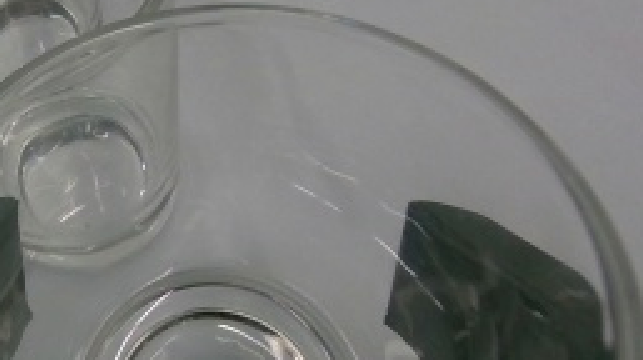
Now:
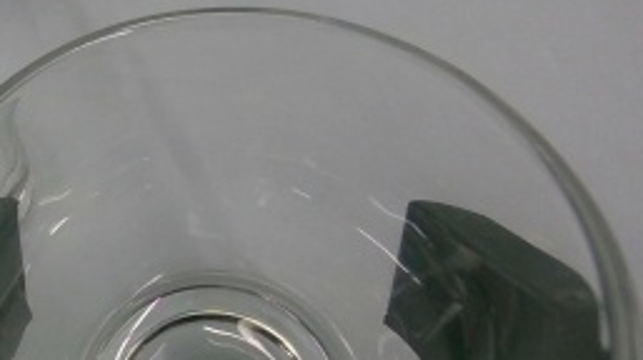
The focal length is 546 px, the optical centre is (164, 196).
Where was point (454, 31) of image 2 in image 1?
[627, 66]
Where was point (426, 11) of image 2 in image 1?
[595, 43]
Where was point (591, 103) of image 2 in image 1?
out of view
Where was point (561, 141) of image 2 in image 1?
out of view
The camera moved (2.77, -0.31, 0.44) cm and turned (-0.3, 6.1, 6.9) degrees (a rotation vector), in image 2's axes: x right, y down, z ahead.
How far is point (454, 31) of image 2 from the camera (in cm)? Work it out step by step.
Match in image 1: (627, 66)
Lens distortion: small
Corrected for the turn = (627, 66) rotated by (0.3, -6.1, -6.9) degrees = (519, 26)
Parallax in x = 519 - 454 = 65 px
Pixels from centre = 519 - 164 = 355 px
Depth = (focal length * move right - pixels from centre * move ahead) / parallax = (546 * 2.77 - 355 * 0.44) / 65 = (1512.42 - 156.2) / 65 = 1356.22 / 65 = 20.9 cm
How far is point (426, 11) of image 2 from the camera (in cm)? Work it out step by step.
Match in image 1: (595, 43)
Lens distortion: small
Corrected for the turn = (595, 43) rotated by (0.3, -6.1, -6.9) degrees = (489, 7)
Parallax in x = 489 - 426 = 63 px
Pixels from centre = 489 - 164 = 325 px
Depth = (focal length * move right - pixels from centre * move ahead) / parallax = (546 * 2.77 - 325 * 0.44) / 63 = (1512.42 - 143) / 63 = 1369.42 / 63 = 21.7 cm
